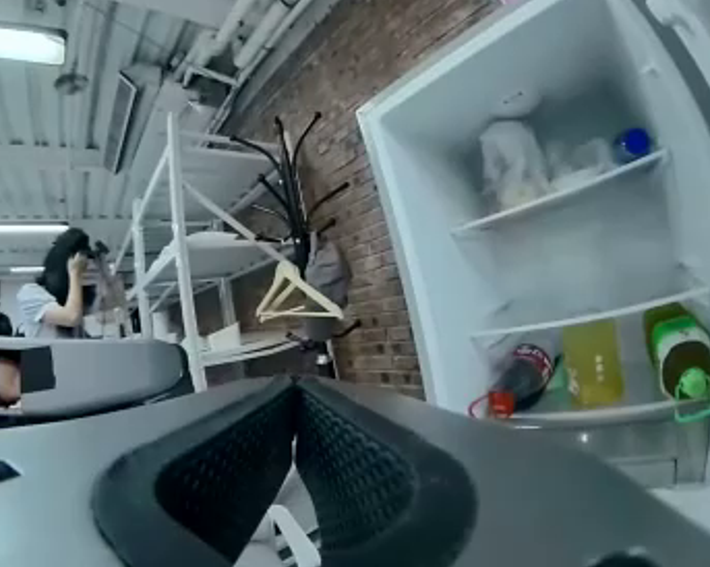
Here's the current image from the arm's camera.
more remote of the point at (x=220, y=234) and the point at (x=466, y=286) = the point at (x=220, y=234)
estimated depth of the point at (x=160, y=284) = 173.9 centimeters
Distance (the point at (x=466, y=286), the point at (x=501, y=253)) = 27.1 centimeters
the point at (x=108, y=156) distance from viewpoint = 202.2 centimeters
